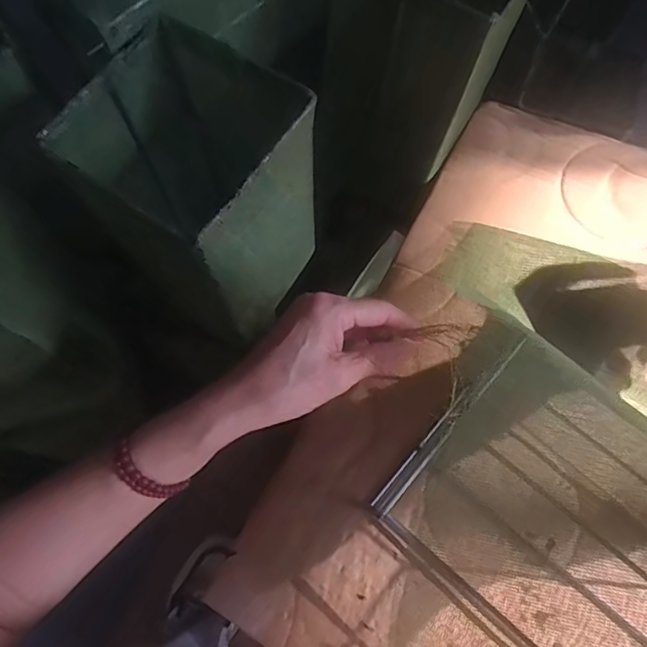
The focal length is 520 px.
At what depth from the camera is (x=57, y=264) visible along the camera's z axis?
1.422 feet

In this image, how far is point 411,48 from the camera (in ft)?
1.64

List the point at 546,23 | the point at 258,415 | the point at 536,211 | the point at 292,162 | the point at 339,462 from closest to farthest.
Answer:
the point at 258,415
the point at 292,162
the point at 339,462
the point at 536,211
the point at 546,23

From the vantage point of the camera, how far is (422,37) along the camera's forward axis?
0.49 metres

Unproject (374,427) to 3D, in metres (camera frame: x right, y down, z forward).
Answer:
(0.042, 0.087, 0.434)

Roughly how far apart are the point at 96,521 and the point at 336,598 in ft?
0.62

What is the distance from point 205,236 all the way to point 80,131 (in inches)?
5.50

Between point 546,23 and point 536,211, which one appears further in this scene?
point 546,23

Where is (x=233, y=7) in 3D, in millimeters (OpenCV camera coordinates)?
(-75, -264, 442)

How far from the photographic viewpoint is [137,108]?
0.42 metres

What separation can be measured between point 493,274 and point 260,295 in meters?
0.21

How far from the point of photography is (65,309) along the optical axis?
1.530 feet

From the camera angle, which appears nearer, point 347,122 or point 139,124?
point 139,124

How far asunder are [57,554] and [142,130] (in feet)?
1.07

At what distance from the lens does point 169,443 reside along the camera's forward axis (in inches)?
12.13

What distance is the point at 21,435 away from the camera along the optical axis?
1.732ft

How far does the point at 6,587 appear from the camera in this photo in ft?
0.98

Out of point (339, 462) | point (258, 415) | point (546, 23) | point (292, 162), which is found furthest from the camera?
point (546, 23)

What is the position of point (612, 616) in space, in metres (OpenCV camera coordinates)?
(0.212, 0.216, 0.381)

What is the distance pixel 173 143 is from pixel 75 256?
132 millimetres

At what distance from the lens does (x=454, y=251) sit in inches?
19.17

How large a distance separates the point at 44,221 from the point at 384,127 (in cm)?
34.8

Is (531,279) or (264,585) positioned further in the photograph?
(531,279)
